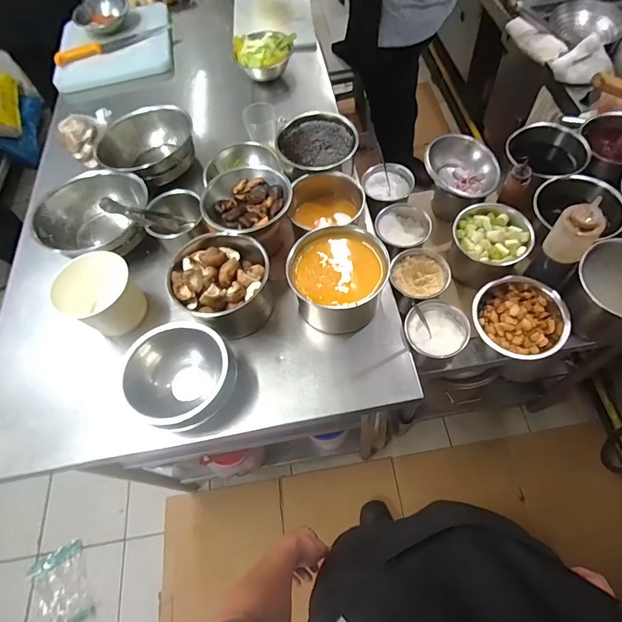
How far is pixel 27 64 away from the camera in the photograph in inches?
62.73

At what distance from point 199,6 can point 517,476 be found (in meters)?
2.02

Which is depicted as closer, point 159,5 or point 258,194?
point 258,194

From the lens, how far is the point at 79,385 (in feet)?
2.56

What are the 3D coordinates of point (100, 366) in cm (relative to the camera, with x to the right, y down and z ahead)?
(-43.1, 11.7, 81.8)

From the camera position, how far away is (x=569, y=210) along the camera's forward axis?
0.64 metres

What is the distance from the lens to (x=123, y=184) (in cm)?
85.9

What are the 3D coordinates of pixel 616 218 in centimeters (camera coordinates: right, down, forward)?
(63.6, -19.2, 76.6)

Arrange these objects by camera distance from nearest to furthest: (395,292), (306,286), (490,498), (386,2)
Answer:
1. (306,286)
2. (395,292)
3. (386,2)
4. (490,498)

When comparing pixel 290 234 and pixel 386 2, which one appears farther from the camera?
pixel 386 2

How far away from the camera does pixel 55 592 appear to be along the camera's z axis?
48.35 inches

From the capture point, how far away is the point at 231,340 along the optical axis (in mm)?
728

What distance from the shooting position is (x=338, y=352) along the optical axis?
2.334 ft

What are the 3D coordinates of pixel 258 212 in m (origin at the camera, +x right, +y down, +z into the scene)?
(-0.098, -0.189, 0.757)

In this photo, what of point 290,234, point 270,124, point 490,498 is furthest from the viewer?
point 490,498

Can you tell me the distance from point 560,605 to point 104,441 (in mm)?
712

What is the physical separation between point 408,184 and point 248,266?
436 millimetres

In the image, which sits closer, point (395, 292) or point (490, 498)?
point (395, 292)

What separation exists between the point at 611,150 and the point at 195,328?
1.05m

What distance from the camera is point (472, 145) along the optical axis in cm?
85.8

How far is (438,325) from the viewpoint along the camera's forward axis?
0.74 metres

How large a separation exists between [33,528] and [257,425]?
1352 millimetres

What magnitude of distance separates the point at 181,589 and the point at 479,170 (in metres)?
1.56
